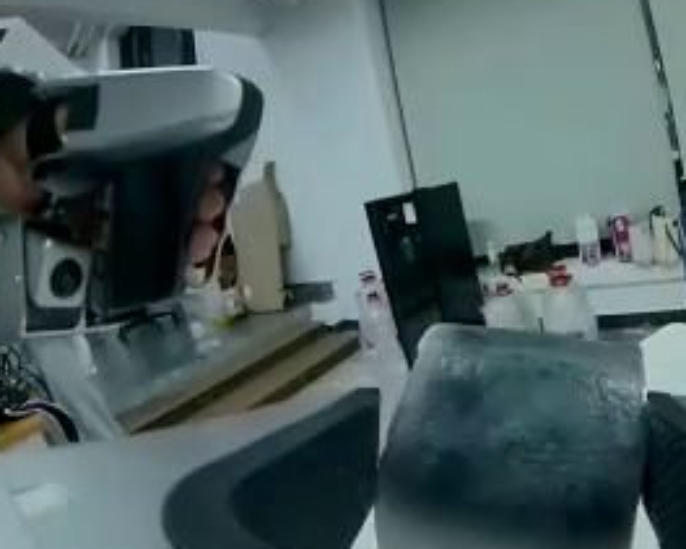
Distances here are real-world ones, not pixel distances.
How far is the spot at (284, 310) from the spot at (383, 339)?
Best guess: 143.6 cm.
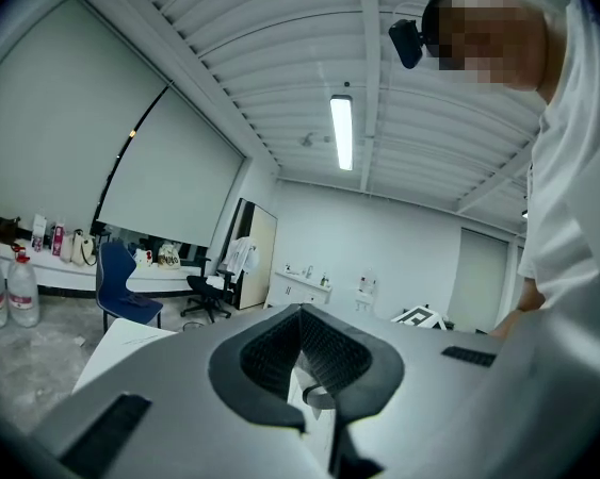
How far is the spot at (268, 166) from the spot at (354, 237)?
Best guess: 237.4 cm.
